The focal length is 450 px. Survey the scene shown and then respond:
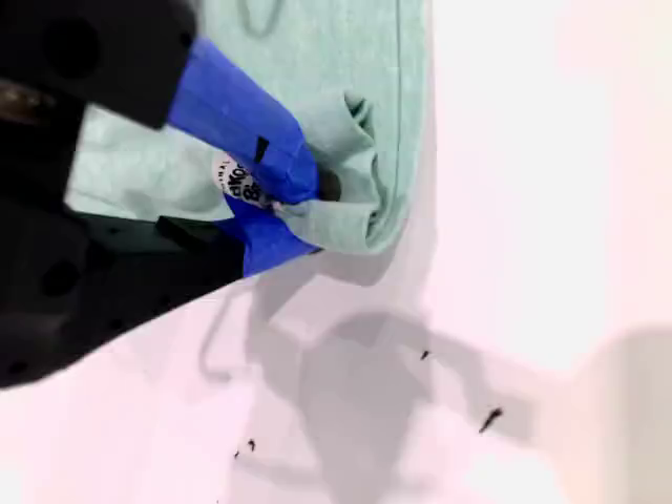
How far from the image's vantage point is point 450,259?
4.32 inches

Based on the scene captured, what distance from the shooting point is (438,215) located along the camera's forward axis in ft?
0.365

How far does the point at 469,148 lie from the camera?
10.8 centimetres

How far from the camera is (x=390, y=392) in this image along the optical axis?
12.1cm

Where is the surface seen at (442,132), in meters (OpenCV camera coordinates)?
(0.020, -0.030, 0.111)

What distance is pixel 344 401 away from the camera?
12.9cm

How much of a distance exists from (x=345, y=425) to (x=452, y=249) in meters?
0.064

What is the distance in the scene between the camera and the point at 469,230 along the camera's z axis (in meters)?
0.108

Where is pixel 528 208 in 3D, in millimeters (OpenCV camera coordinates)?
(37, -8, 101)

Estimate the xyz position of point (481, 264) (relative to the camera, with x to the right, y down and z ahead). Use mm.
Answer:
(29, 5, 107)

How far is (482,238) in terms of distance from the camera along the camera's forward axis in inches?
4.19

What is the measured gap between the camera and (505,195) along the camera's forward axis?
0.103 m

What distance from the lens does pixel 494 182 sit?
0.344 ft
